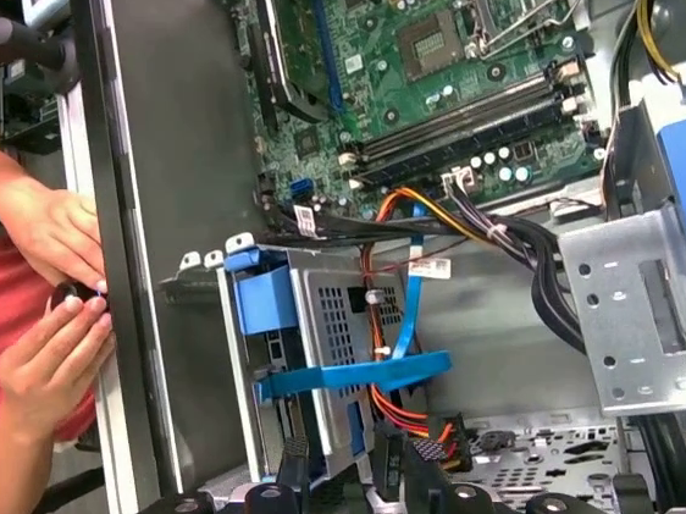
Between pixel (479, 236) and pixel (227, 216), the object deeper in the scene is pixel (227, 216).
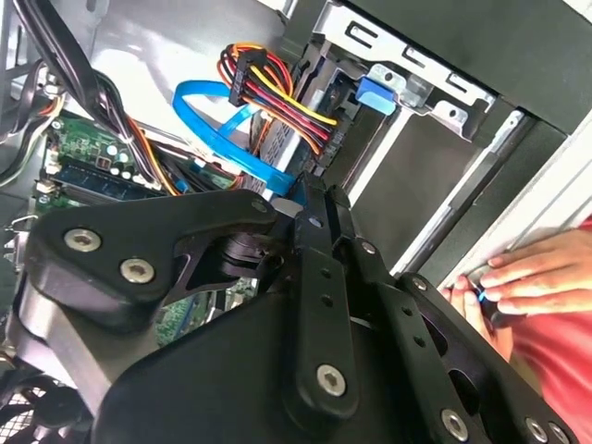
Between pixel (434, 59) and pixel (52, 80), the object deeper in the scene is pixel (52, 80).
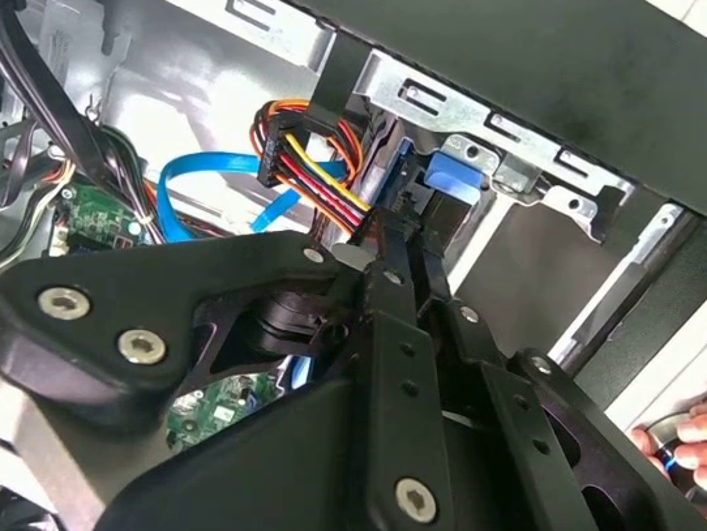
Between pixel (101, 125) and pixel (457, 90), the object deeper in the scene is pixel (101, 125).
